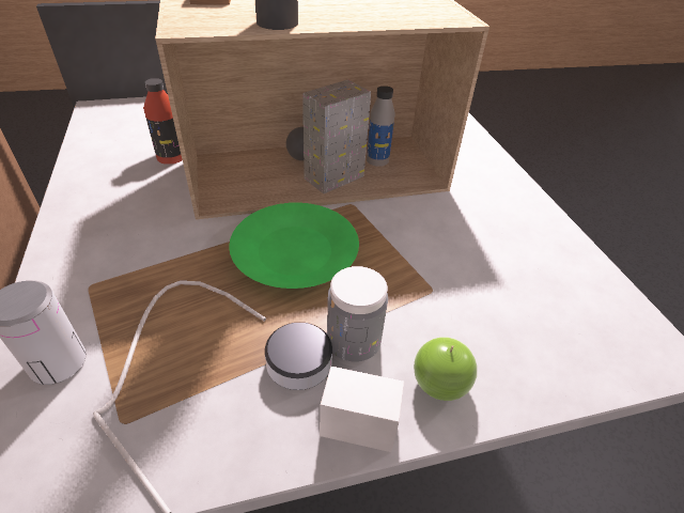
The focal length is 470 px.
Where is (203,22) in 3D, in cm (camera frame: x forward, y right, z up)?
(66.1, -19.6, 33.0)

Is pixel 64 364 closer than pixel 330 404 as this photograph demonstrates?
No

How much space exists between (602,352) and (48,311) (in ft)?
2.285

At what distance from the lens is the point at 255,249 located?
755 mm

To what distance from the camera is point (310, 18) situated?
0.694 meters

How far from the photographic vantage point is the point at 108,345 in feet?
2.019

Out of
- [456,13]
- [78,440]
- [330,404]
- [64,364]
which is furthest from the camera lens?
[456,13]

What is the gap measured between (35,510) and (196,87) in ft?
2.272

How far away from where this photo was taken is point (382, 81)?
0.943 m

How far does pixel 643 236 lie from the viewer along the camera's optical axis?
2319 millimetres

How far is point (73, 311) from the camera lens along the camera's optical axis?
25.81 inches

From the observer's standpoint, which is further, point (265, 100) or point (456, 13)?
point (265, 100)

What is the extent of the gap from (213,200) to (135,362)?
34.4cm

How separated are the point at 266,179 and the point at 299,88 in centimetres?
19.0

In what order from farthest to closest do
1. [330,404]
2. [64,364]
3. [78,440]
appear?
[64,364]
[78,440]
[330,404]

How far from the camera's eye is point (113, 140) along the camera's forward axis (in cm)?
99.4

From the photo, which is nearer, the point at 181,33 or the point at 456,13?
the point at 181,33

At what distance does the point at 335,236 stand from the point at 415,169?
0.273 metres

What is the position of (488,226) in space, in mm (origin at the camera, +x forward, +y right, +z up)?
(835, 263, 54)

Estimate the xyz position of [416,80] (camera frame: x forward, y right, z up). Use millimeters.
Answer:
(959, 153, 361)

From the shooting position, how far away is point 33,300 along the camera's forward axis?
51.0 cm

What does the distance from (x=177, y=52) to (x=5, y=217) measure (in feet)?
2.085

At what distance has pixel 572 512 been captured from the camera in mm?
1367
